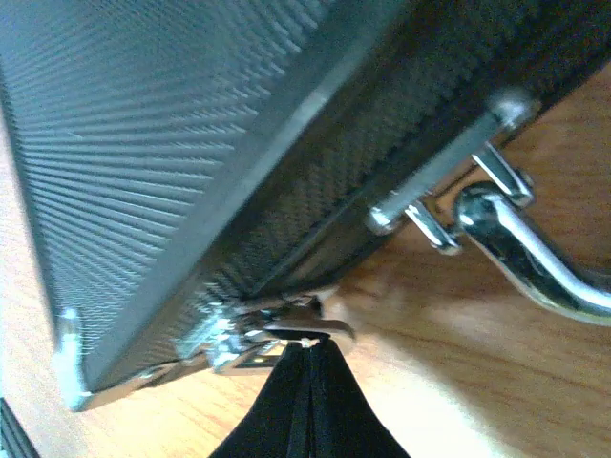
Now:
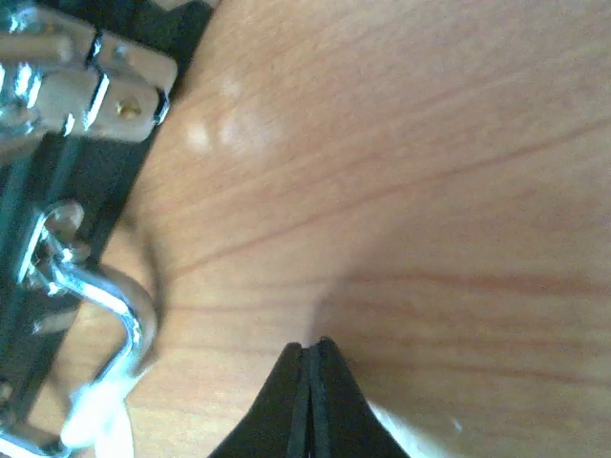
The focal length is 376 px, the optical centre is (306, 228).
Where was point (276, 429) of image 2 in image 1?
on the gripper
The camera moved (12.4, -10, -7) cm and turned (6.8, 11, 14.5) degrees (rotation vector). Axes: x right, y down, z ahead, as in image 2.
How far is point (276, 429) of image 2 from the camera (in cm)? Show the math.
Match in image 1: it moves with the camera, so can't triangulate
Estimated depth ≈ 5.9 cm
